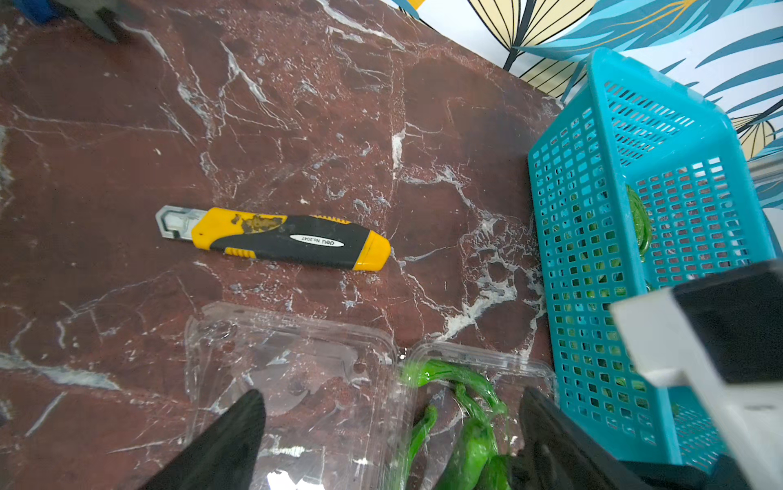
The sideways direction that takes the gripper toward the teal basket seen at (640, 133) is right.
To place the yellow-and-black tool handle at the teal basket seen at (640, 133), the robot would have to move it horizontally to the right in the image.
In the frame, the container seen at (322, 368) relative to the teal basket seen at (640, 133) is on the left.
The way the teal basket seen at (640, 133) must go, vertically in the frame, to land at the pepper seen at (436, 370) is down.
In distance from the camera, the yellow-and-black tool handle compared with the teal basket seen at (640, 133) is closer.
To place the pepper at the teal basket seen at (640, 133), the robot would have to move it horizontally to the right in the image.
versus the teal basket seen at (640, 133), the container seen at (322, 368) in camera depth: closer
